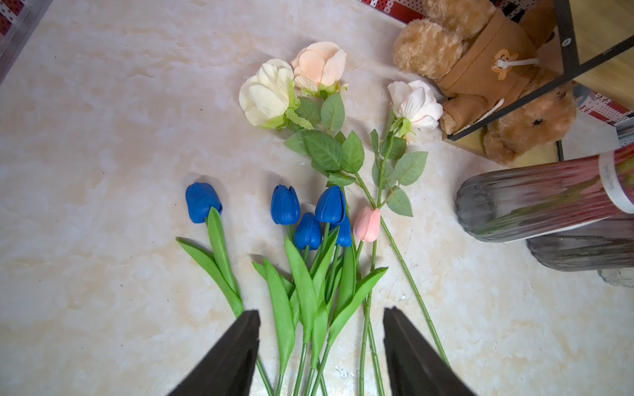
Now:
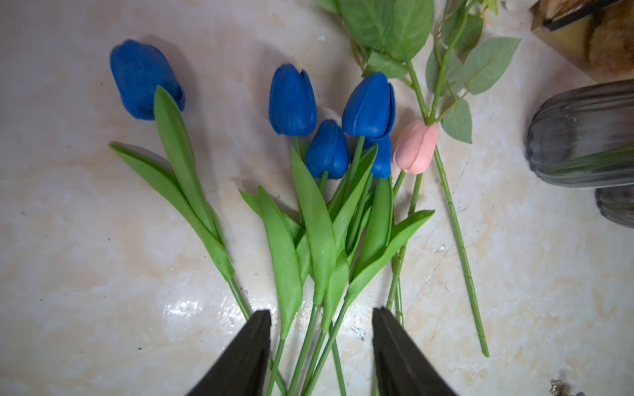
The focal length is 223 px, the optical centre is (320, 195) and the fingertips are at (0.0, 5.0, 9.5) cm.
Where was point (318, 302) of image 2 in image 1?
[306, 340]
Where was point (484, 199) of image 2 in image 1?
[431, 256]
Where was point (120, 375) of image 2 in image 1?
out of view
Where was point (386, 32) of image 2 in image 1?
[339, 160]
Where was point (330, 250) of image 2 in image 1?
[312, 299]
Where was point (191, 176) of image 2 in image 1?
[224, 256]
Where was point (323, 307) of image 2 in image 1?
[311, 348]
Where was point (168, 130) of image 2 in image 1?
[214, 230]
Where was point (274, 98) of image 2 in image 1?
[273, 204]
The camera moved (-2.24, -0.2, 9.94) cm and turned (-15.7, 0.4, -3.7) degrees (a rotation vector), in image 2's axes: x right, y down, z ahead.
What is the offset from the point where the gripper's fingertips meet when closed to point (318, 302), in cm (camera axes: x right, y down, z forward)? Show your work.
Same point in image 1: (306, 340)
Lens distortion: small, but non-square pixels can throw off triangulation
Depth ≈ 17.3 cm
Right of the camera ≈ -0.2 cm
Down from the camera ≈ 7.8 cm
From the fingertips = (right, down, depth) − fingertips = (-0.2, 7.8, 17.3) − (0.0, 5.0, 9.5) = (-0.2, 2.8, 7.8) cm
Between the fingers? no
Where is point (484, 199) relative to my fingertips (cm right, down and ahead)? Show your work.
Same point in image 1: (431, 256)
Lens distortion: small
Without the rotation = (431, 256) rotated by (15.7, -0.4, 3.7) degrees = (423, 200)
Shift in x = 423 − 484 = -61 px
Pixels from centre = 423 − 320 = 103 px
Depth = (focal length × move right − pixels from centre × move ahead) ÷ shift = (223 × (-2.24) − 103 × 9.94) ÷ (-61) = (-499.52 − 1023.82) ÷ (-61) = -1523.34 ÷ (-61) = 25.0 cm
Right of the camera = (x − centre x) × depth ÷ focal length = (484 − 320) × 25.0 ÷ 223 = 18.4 cm
Down from the camera = (y − centre y) × depth ÷ focal length = (199 − 195) × 25.0 ÷ 223 = 0.4 cm
From the fingertips = (right, down, depth) − fingertips = (18.4, 0.4, 25.0) − (0.0, 5.0, 9.5) = (18.4, -4.6, 15.5) cm
Between the fingers? no
